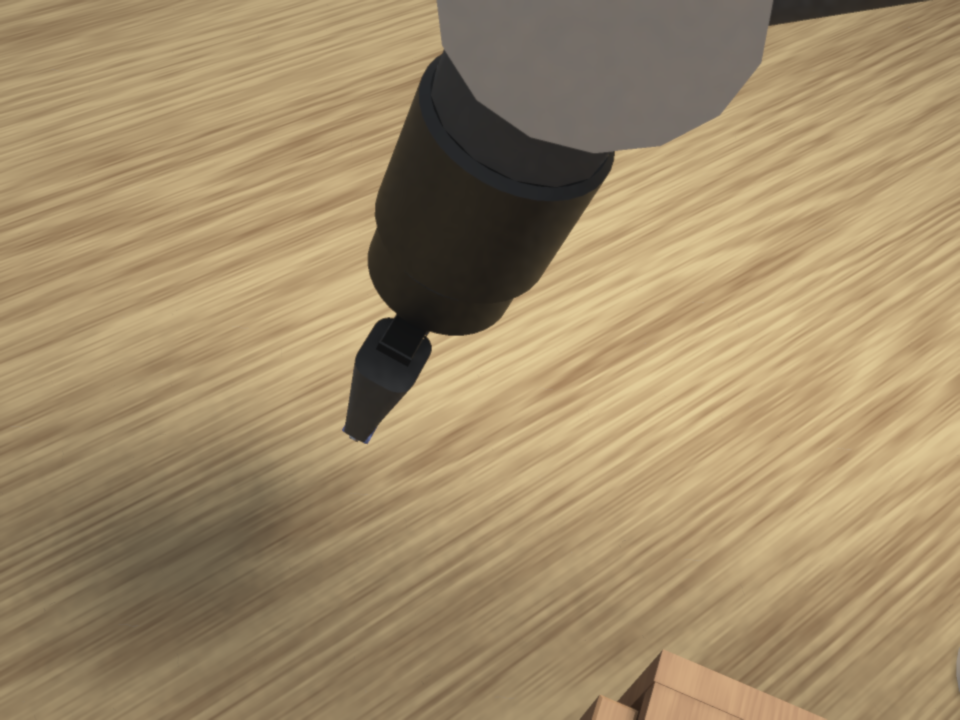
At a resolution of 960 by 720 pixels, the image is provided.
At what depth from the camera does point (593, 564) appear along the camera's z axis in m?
0.607

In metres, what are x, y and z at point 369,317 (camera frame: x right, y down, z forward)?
(-0.079, -0.031, 0.693)

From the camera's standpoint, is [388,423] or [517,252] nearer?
[517,252]

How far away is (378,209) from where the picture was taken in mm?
348

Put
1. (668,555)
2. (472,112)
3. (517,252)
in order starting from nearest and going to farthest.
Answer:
(472,112) → (517,252) → (668,555)

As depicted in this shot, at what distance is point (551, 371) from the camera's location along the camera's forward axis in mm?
688

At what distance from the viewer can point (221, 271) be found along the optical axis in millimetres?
699

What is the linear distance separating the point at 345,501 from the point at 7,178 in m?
0.368

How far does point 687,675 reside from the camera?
275 mm

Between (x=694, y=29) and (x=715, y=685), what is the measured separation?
0.582 ft

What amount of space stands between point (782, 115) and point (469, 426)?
462mm

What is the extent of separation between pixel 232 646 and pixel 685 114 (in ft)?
1.376

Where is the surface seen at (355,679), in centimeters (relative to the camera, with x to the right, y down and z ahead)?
(-7.0, 18.0, 54.6)

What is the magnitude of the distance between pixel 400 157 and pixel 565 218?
59mm

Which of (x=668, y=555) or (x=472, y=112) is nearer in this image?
(x=472, y=112)

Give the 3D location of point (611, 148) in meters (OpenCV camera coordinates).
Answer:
(0.036, -0.058, 0.265)

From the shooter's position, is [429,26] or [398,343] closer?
[398,343]

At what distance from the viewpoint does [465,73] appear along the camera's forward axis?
0.835 feet

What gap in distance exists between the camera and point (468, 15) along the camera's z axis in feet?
0.789

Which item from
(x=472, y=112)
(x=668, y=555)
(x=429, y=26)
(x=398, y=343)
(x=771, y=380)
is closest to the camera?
(x=472, y=112)

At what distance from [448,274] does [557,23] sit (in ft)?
0.377

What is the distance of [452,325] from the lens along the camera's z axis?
1.202 feet

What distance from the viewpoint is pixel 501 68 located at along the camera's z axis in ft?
0.824
